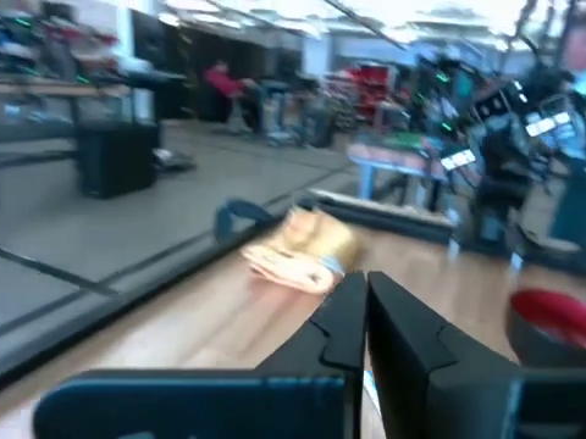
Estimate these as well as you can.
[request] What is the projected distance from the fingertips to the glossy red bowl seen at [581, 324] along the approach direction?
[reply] Approximately 26 centimeters.
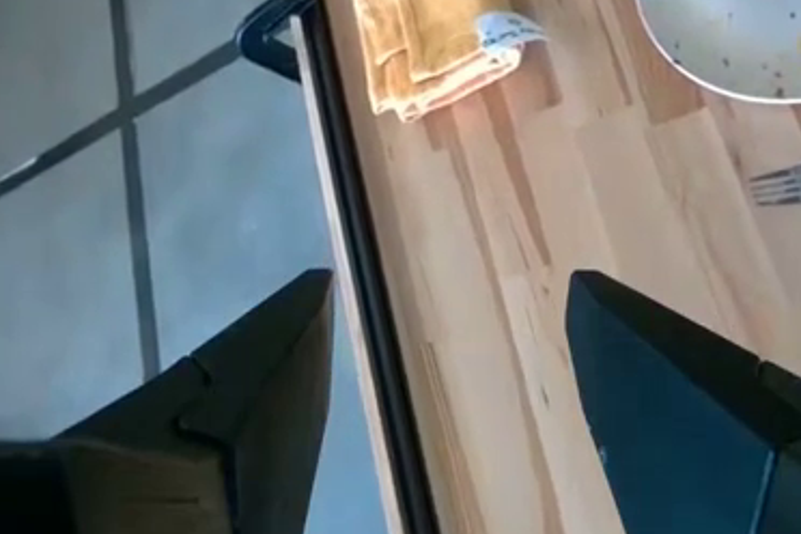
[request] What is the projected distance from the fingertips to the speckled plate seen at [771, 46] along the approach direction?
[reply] Approximately 36 centimeters.
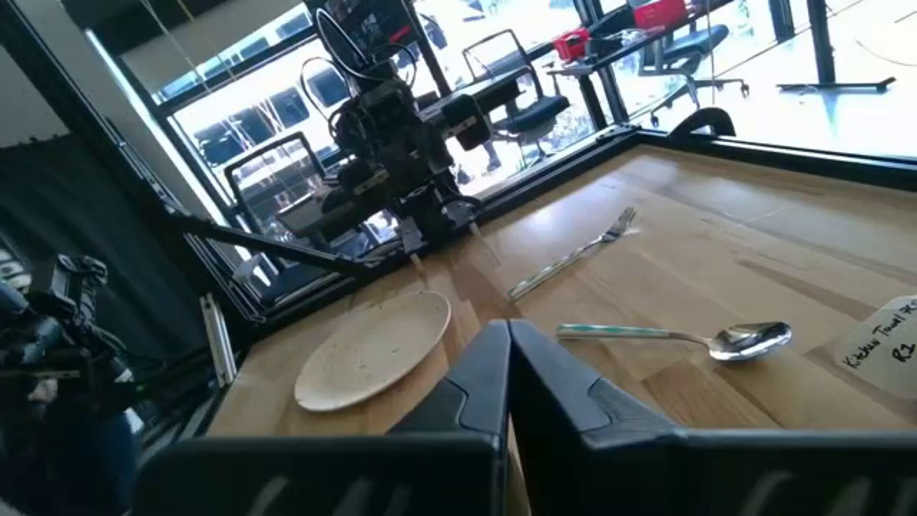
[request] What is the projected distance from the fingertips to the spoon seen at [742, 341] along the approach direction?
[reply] Approximately 18 centimeters.
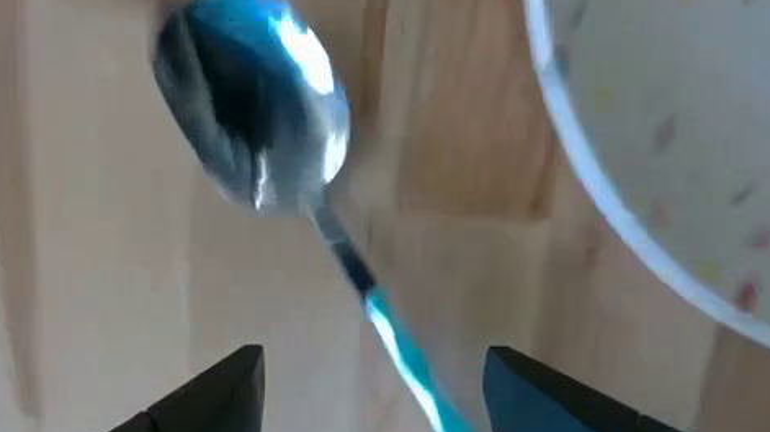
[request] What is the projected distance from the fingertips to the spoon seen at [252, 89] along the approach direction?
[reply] Approximately 3 centimeters.
